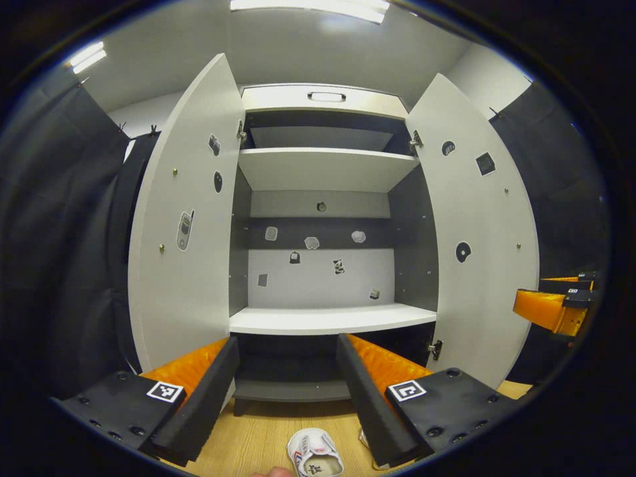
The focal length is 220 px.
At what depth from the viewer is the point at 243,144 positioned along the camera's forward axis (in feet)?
1.756

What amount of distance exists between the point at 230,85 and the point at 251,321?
0.654m

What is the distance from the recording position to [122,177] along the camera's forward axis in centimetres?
75.1

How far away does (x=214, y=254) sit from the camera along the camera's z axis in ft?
1.096

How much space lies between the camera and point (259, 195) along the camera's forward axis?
737 mm

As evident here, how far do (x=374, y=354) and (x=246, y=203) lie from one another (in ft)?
2.120

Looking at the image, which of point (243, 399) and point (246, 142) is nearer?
point (243, 399)

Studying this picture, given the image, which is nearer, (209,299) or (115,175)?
(209,299)

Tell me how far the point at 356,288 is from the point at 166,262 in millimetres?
633

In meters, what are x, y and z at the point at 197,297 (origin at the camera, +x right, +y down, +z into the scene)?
(-0.169, 0.095, 0.254)

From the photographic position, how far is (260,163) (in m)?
0.558

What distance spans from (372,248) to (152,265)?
0.689m

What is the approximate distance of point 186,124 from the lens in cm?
20.7

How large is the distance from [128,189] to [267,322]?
1080mm

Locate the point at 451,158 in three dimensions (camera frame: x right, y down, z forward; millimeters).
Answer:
(308, -200, 376)

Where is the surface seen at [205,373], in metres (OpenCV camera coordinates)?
(-0.060, 0.087, 0.084)

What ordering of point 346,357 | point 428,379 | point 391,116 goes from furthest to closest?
1. point 391,116
2. point 346,357
3. point 428,379

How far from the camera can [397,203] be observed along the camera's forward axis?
707 millimetres

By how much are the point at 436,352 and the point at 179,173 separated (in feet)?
2.055

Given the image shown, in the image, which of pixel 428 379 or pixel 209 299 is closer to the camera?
pixel 428 379

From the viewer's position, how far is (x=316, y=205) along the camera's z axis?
2.475 ft

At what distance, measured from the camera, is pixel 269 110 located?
0.530 m

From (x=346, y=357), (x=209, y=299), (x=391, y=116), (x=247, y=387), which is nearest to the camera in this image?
(x=346, y=357)
